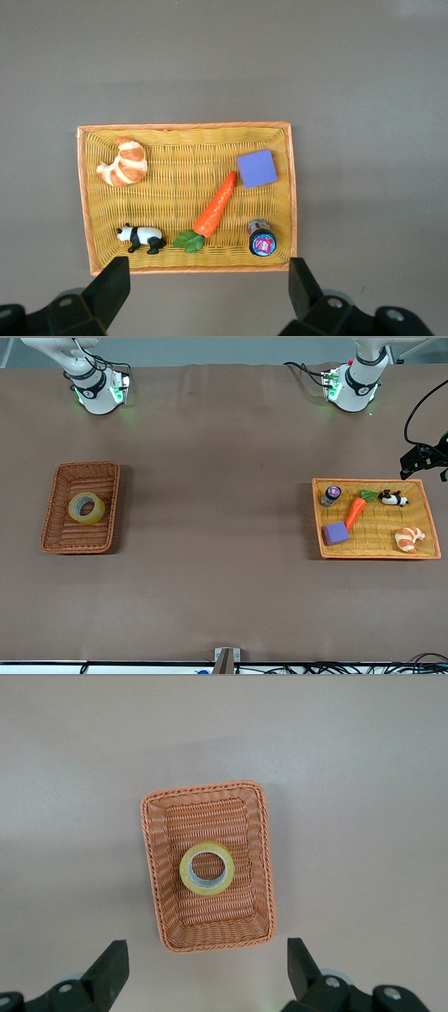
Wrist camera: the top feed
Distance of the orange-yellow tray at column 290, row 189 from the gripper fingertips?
approx. 362 mm
